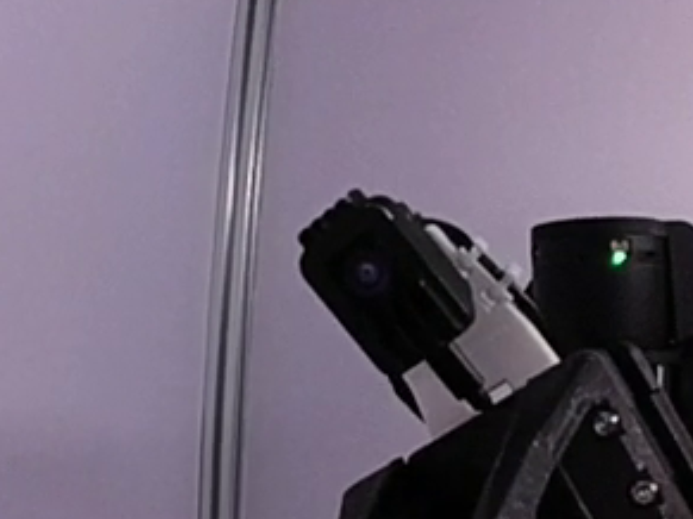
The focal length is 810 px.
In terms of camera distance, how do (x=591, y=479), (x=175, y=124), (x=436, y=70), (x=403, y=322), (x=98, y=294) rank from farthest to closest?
(x=436, y=70) → (x=175, y=124) → (x=98, y=294) → (x=403, y=322) → (x=591, y=479)

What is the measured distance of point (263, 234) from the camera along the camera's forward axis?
0.738 meters

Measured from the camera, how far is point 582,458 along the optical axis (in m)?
0.200

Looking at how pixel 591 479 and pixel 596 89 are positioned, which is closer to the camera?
pixel 591 479

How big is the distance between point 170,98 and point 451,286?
1.467 ft

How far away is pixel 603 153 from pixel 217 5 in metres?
0.366

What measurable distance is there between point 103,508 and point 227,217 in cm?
28.8

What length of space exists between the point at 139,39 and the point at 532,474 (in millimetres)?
505

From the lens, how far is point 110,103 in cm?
55.2

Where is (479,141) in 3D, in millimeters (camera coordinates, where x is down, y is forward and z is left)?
(-103, 697, -116)

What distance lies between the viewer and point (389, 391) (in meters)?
0.695

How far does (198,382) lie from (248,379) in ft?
0.162

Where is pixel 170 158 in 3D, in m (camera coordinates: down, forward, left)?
(-0.081, 0.640, 0.142)

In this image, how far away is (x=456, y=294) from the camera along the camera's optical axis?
0.243 meters

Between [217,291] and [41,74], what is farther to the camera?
[217,291]

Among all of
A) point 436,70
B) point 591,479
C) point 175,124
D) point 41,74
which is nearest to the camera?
point 591,479

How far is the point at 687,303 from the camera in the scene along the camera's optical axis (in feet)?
0.992

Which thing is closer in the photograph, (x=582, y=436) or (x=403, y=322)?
(x=582, y=436)

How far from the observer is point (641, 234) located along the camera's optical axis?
0.971ft

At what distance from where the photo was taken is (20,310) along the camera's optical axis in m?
0.467

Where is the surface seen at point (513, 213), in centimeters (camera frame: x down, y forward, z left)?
(-4.0, 68.3, -14.2)

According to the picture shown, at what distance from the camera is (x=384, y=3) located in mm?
734

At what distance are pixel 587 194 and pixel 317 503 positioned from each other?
14.08 inches
